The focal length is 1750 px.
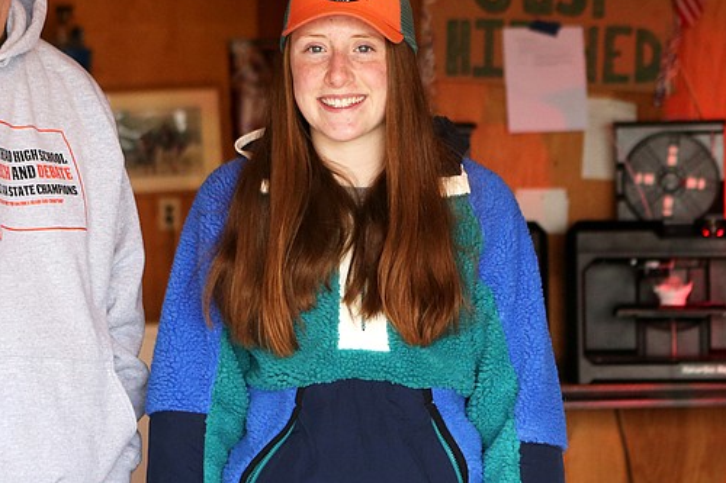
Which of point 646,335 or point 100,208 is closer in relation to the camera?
point 100,208

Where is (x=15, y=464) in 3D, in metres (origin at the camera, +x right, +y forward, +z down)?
(-0.41, 2.09, 0.26)

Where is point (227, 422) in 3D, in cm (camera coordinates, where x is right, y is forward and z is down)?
(-17, 220, 23)

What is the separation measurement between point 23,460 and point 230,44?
5.30 metres

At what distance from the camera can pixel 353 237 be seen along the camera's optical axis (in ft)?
7.25

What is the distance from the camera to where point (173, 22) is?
23.8 feet

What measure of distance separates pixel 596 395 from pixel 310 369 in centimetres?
248

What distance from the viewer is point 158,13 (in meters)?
7.24

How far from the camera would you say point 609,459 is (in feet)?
16.5

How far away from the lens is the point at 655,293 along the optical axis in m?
4.55

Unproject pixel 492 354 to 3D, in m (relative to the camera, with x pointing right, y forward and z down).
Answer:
(0.16, 2.19, 0.14)

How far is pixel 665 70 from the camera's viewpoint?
5002 millimetres

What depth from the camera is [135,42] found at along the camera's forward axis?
23.7 ft

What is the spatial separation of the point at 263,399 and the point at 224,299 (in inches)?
5.2

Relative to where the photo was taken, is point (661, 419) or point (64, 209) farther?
point (661, 419)

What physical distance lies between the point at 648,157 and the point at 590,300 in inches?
20.1

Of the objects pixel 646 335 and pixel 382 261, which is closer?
pixel 382 261

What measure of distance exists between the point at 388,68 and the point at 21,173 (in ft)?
1.56

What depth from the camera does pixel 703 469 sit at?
507 centimetres

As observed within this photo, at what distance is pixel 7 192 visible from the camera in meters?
2.16

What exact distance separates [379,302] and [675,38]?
3.05 metres
